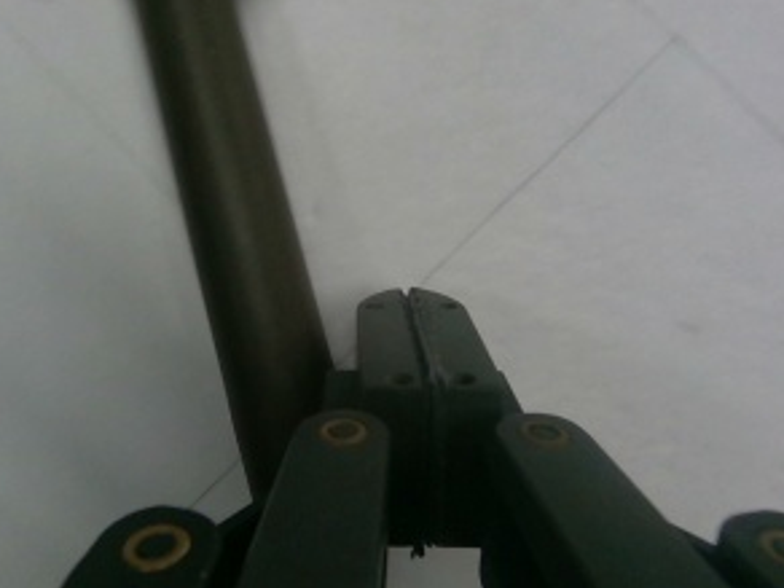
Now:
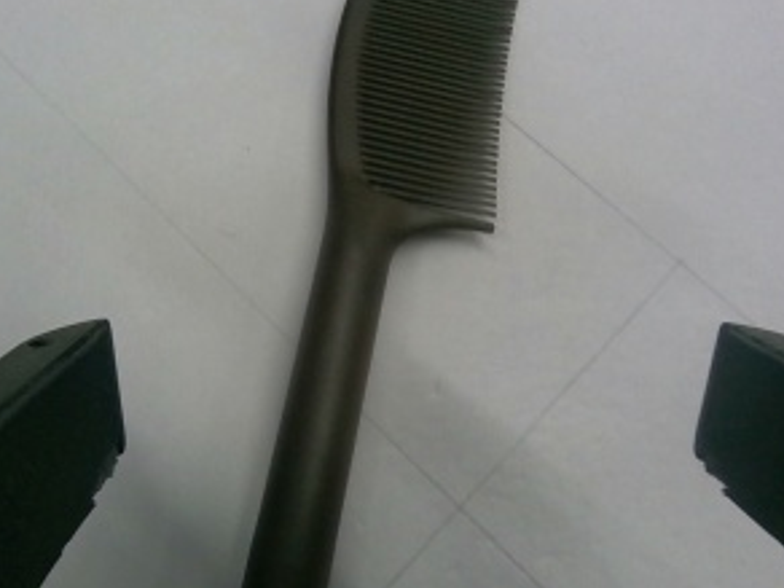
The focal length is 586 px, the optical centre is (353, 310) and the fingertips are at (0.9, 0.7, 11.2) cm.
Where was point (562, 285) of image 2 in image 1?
[502, 69]
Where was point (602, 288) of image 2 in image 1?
[559, 75]
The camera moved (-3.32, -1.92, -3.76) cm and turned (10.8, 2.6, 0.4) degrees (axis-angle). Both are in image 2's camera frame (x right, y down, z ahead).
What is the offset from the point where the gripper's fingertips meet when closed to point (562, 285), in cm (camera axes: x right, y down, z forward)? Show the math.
In image 1: (502, 69)
Lens distortion: small
Corrected for the turn = (502, 69) rotated by (-10.8, -2.6, -0.4) degrees = (465, 191)
Parallax in x = 465 - 562 = -97 px
Pixels from centre = 465 - 353 = 112 px
Depth = (focal length · move right - pixels from centre · move ahead) / parallax = (586 · (-3.32) - 112 · (-3.76)) / (-97) = (-1945.52 - (-421.12)) / (-97) = -1524.4 / (-97) = 15.7 cm
Right of the camera = (x - centre x) · depth / focal length = (562 - 353) · 15.7 / 586 = 5.6 cm
Down from the camera = (y - centre y) · depth / focal length = (285 - 310) · 15.7 / 586 = -0.7 cm
Offset = (right, down, depth) - fingertips = (5.6, -0.7, 15.7) - (0.9, 0.7, 11.2) = (4.7, -1.4, 4.5) cm
Would the fingertips close on that exact spot? no
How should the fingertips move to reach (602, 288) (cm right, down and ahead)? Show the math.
In image 1: (559, 75)
Lens distortion: small
Corrected for the turn = (559, 75) rotated by (-10.8, -2.6, -0.4) degrees = (518, 197)
Parallax in y = 197 - 288 = -91 px
Pixels from centre = 197 - 310 = -113 px
Depth = (focal length · move down - pixels from centre · move ahead) / parallax = (586 · (-1.92) - (-113) · (-3.76)) / (-91) = (-1125.12 - 424.88) / (-91) = -1550 / (-91) = 17.0 cm
Right of the camera = (x - centre x) · depth / focal length = (602 - 353) · 17.0 / 586 = 7.2 cm
Down from the camera = (y - centre y) · depth / focal length = (288 - 310) · 17.0 / 586 = -0.6 cm
Offset = (right, down, depth) - fingertips = (7.2, -0.6, 17.0) - (0.9, 0.7, 11.2) = (6.3, -1.3, 5.8) cm
Would the fingertips close on that exact spot? no
